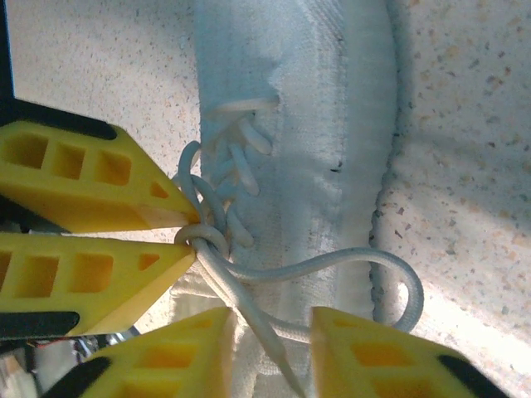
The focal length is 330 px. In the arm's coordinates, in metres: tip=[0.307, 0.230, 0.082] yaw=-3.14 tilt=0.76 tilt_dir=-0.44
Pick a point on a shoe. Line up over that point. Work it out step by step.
Shoe: at (297, 75)
Spot straight below the gripper: (347, 276)
Gap right in the image ≈ -0.020 m
Gap up in the image ≈ 0.077 m
Image right, in the arm's axes = (cos(yaw), sin(yaw)) = (cos(-3.14), sin(-3.14)) = (-1.000, -0.002)
Image up, in the arm's axes = (-sin(yaw), cos(yaw)) = (0.002, -1.000)
Move = gap right · image right + gap up · image up = -0.020 · (-1.000, -0.002) + 0.077 · (0.002, -1.000) = (0.020, -0.077) m
Goal = tip + move = (0.307, 0.230) + (0.020, -0.077) = (0.327, 0.153) m
Distance to move = √(0.020² + (-0.077)²) = 0.080 m
Lined up before the move (within 0.02 m)? 0.080 ≥ 0.02, so no
